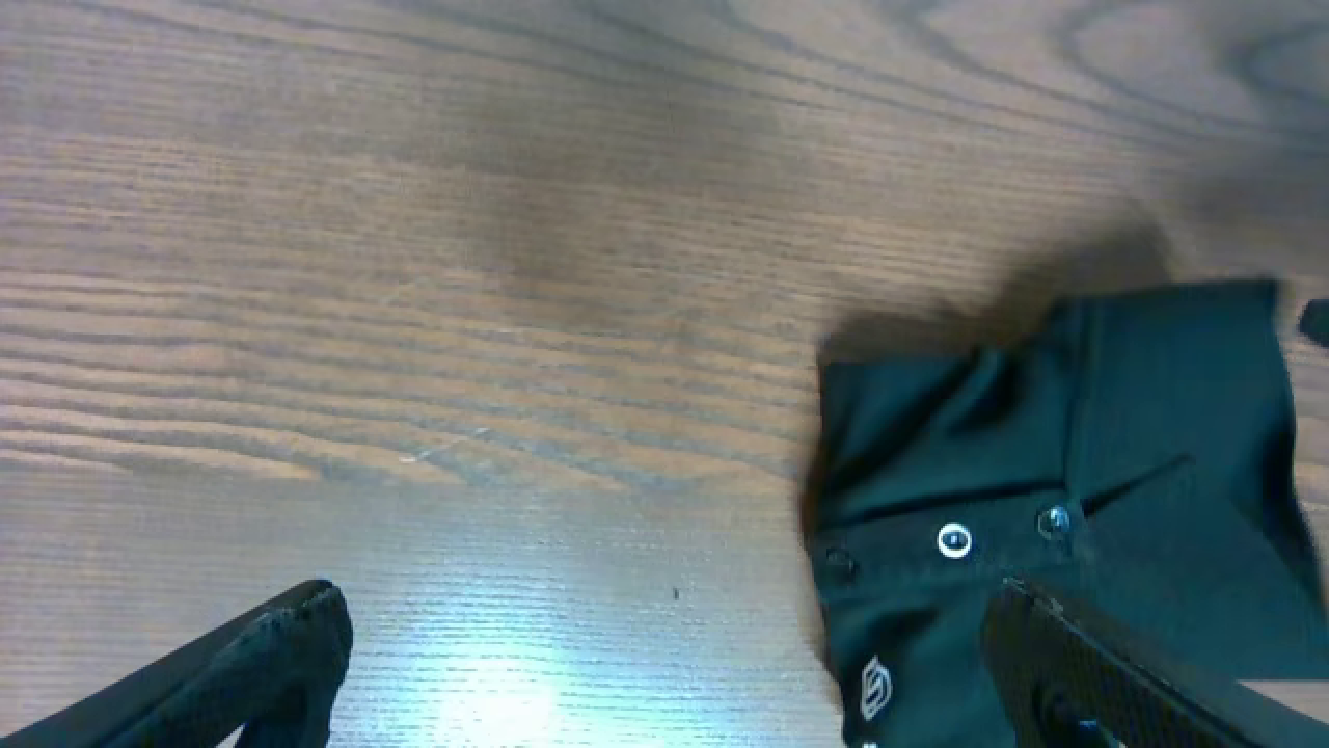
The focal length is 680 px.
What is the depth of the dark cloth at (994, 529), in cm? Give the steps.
True span ≈ 21.7 cm
Edge pixels: (813, 557), (1289, 484)
Apparent span = √((1289 − 813)² + (557 − 484)²) = 482 px
Distance = focal length × true span / apparent span = 680 × 21.7 / 482 = 30.6 cm
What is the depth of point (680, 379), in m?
0.31
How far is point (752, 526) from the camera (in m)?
0.31
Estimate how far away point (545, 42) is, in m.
0.32
